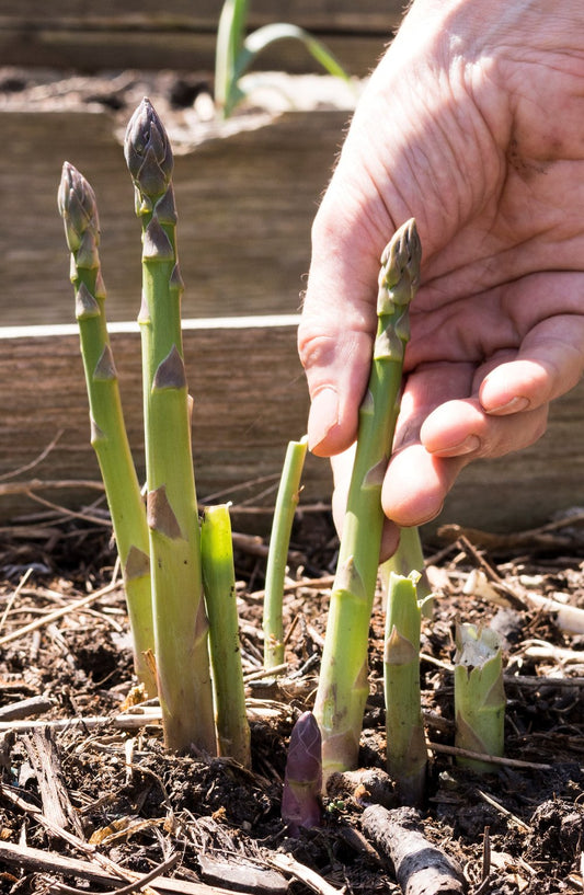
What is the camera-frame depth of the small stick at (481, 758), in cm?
68.9
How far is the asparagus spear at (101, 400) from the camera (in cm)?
70.6
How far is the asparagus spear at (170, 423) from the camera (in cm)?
66.0
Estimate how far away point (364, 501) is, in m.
0.68
